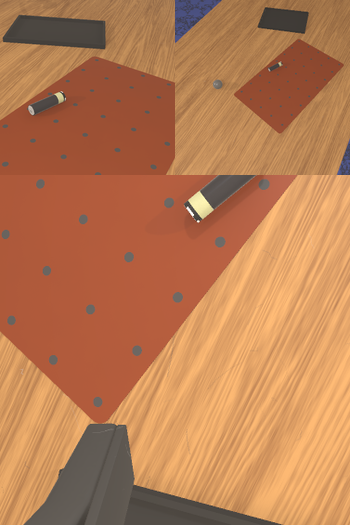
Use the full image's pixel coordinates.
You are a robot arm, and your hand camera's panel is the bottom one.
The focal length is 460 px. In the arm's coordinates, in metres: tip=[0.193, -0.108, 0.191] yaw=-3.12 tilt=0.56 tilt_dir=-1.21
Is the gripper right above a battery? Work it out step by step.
Battery: at (224, 185)
Where the gripper would land: (313, 383)
Error right in the picture ~ -0.060 m
Error up in the picture ~ 0.150 m
Picture right, in the arm's axes = (cos(yaw), sin(yaw)) = (cos(-3.12), sin(-3.12)) = (-1.000, -0.022)
Picture up, in the arm's axes = (-sin(yaw), cos(yaw)) = (0.022, -1.000)
Move = error right * picture right + error up * picture up = -0.060 * (-1.000, -0.022) + 0.150 * (0.022, -1.000) = (0.063, -0.149) m
New position = tip + move = (0.193, -0.108) + (0.063, -0.149) = (0.256, -0.257) m
Distance to move = sqrt(0.063**2 + (-0.149)**2) = 0.162 m
Lined up (within 0.02 m)? 0.162 >= 0.02, so no
